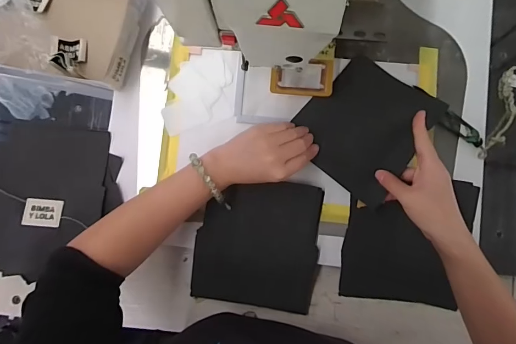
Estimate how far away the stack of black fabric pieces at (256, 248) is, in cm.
45.8
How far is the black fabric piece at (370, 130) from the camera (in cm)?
45.5
